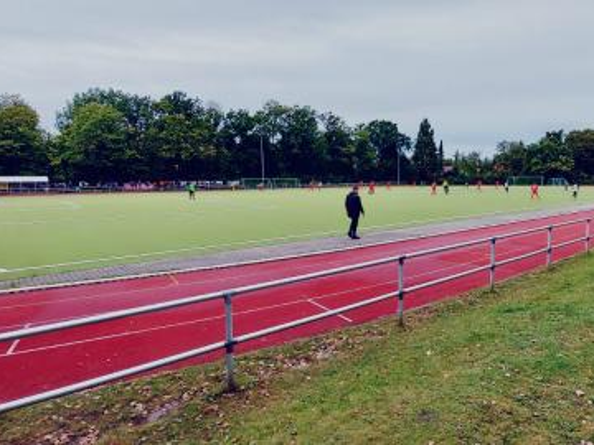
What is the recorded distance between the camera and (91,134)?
3001 inches

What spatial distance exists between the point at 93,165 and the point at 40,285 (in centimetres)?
7116

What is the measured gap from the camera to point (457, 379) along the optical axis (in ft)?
15.8

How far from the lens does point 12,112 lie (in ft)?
265

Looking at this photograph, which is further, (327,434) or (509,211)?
(509,211)

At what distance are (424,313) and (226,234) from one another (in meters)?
12.9

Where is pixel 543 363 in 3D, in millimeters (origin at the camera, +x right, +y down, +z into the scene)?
(2728, 1563, 5016)

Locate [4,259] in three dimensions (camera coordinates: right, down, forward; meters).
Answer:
(-8.46, 1.09, 15.26)

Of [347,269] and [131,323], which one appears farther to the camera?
[131,323]

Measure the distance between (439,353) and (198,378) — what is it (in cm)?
288

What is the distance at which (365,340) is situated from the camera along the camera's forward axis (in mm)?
6776

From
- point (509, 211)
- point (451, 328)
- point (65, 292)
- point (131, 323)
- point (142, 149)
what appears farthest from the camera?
point (142, 149)

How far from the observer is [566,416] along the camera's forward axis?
394 centimetres

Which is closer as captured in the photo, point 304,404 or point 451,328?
point 304,404

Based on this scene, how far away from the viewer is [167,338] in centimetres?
769

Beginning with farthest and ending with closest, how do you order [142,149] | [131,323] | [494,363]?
[142,149], [131,323], [494,363]

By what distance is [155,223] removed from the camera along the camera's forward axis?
81.2 feet

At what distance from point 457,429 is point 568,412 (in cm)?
105

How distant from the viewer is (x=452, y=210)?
2980cm

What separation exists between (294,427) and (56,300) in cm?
760

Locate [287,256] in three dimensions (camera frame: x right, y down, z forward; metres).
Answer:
(-0.21, 0.98, 13.96)

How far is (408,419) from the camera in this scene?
164 inches

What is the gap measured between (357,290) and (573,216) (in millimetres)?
20720
